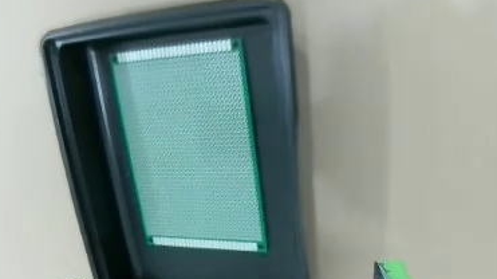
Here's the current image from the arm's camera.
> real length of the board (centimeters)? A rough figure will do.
12 cm
